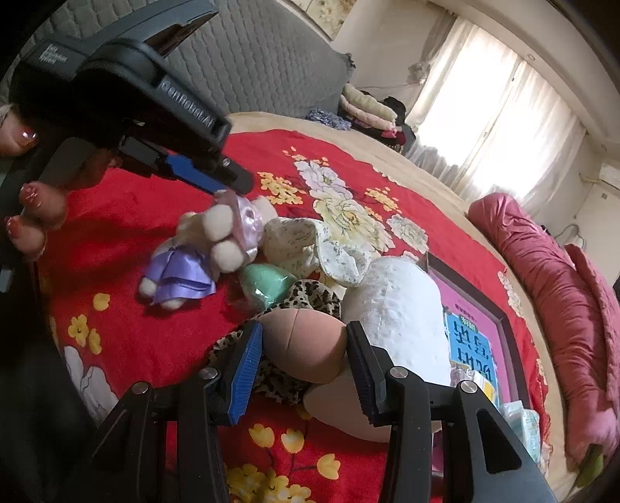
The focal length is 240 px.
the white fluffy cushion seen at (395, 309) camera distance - 13.9 cm.
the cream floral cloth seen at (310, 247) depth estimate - 18.4 cm.
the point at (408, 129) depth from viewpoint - 213.2 cm.
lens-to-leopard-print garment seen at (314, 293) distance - 17.1 cm.
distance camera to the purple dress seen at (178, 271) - 15.1 cm.
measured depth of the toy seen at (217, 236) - 16.5 cm.
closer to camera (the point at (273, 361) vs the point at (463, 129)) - The point at (273, 361).
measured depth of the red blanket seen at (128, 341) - 12.9 cm.
